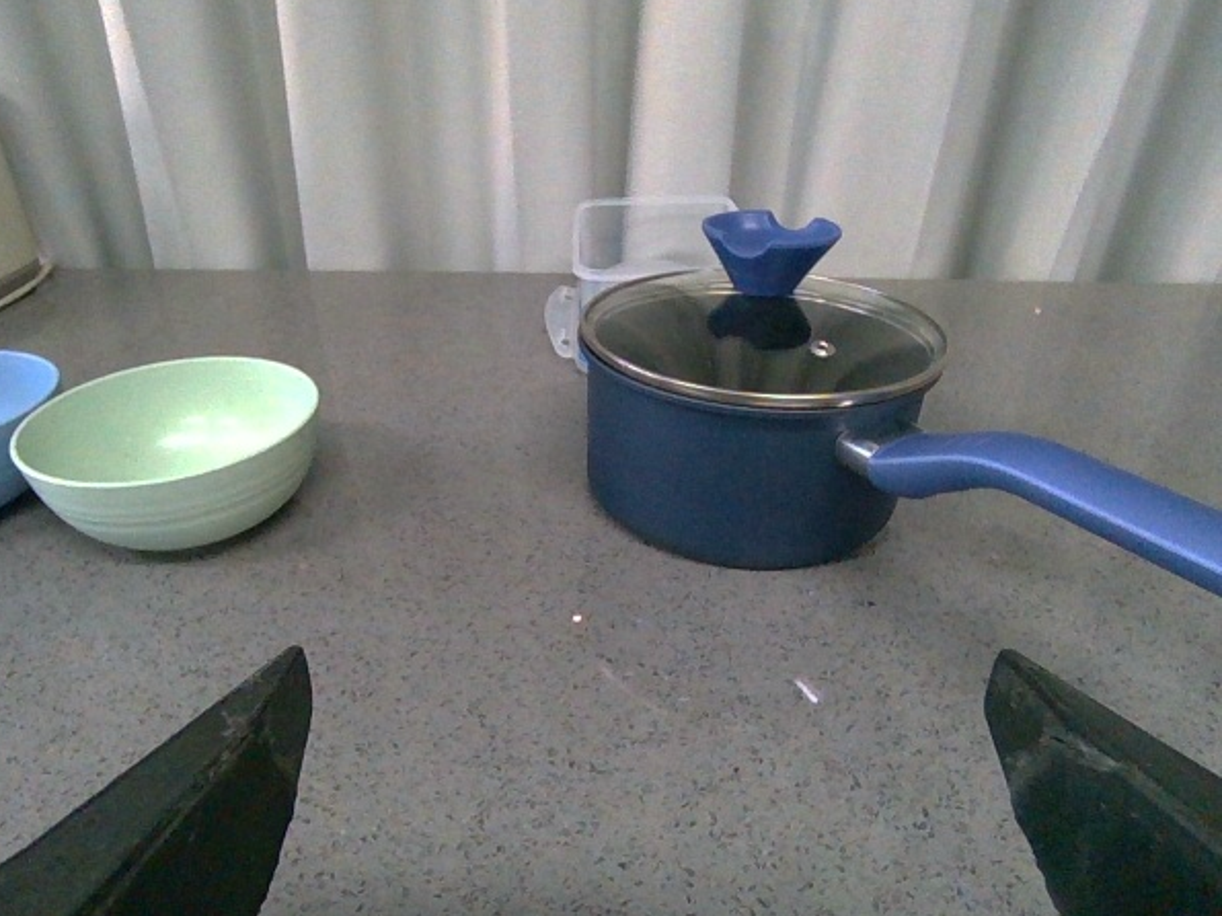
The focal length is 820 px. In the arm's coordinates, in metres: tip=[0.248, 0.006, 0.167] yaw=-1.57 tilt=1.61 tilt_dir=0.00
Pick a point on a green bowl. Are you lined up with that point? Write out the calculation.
Green bowl: at (167, 448)
Where the gripper would land if lowered straight down: below the image
Gap right in the image ≈ -0.228 m
Gap up in the image ≈ 0.324 m
Image right, in the arm's axes = (cos(yaw), sin(yaw)) = (cos(-1.57), sin(-1.57)) = (0.001, -1.000)
Image up, in the arm's axes = (-sin(yaw), cos(yaw)) = (1.000, 0.001)
Move = gap right · image right + gap up · image up = -0.228 · (0.001, -1.000) + 0.324 · (1.000, 0.001) = (0.324, 0.228) m
Goal = tip + move = (0.248, 0.006) + (0.324, 0.228) = (0.572, 0.234) m
Length of the move = √(0.324² + 0.228²) = 0.396 m
Lined up (within 0.02 m)? 0.396 ≥ 0.02, so no
